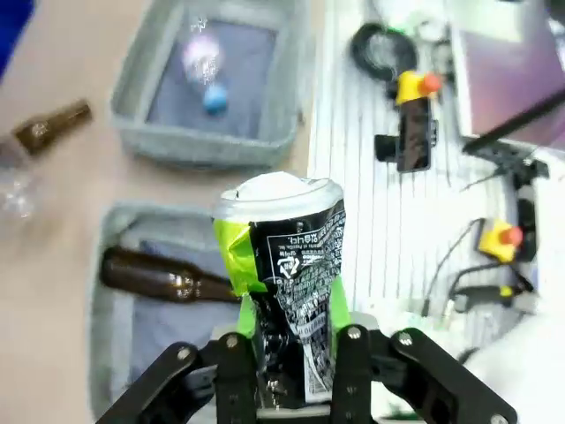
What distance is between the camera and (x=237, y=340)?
11.2 cm

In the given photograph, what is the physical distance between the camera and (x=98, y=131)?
16.33 inches

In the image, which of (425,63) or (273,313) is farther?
(425,63)

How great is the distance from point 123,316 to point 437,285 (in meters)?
0.557

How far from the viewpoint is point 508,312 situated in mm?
571

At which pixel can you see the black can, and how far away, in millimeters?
(291,264), 116 millimeters

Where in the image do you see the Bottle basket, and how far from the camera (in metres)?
(101, 310), 0.340 metres

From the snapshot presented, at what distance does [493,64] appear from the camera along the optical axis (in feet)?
2.007

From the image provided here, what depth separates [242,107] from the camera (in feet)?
1.444

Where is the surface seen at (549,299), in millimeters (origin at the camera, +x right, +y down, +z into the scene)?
(575, 179, 503)

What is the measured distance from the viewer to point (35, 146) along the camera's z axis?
36.9 centimetres

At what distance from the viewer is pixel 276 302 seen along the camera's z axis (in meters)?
0.124

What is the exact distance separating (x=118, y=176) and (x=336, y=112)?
1.411 feet

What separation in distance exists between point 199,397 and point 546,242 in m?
0.740

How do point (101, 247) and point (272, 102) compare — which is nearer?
point (101, 247)

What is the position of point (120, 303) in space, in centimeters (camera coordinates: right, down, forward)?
(-21.5, 11.5, 37.8)

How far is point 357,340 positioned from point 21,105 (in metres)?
0.613

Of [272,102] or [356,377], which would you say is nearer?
[356,377]

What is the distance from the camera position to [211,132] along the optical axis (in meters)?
0.428
